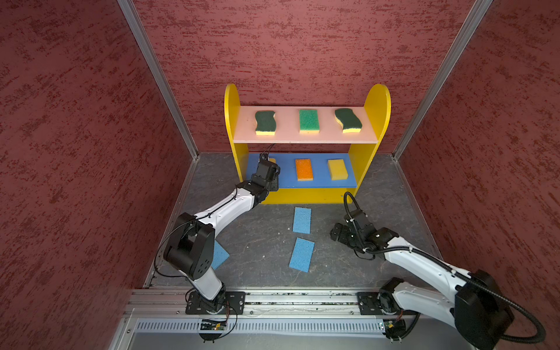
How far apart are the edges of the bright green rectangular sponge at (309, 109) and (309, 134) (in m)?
0.111
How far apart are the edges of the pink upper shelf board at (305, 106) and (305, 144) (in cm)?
16.5
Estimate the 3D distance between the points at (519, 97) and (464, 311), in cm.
61.8
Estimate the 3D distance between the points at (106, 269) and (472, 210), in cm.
126.0
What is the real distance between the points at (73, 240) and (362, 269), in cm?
93.4
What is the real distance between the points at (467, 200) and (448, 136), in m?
0.268
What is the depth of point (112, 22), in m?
0.684
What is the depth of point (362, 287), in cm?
81.0
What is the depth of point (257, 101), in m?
1.005
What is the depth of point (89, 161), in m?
0.603
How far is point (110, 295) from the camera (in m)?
0.687
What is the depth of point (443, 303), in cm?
50.3
